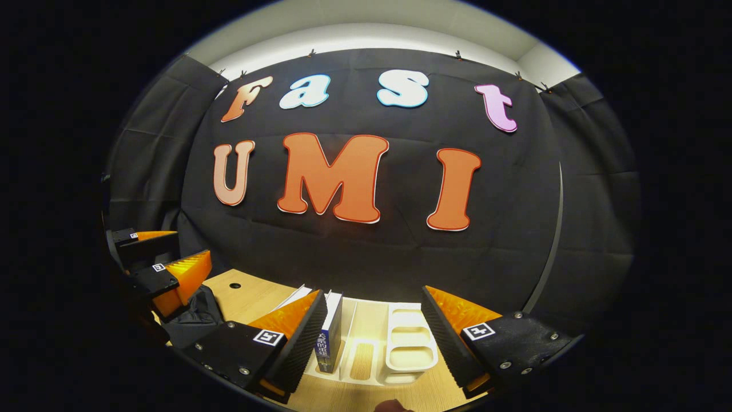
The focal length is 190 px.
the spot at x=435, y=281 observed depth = 0.619 meters
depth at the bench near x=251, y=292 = 0.575 meters
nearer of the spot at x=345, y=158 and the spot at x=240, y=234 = the spot at x=345, y=158
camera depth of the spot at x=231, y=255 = 0.698 meters
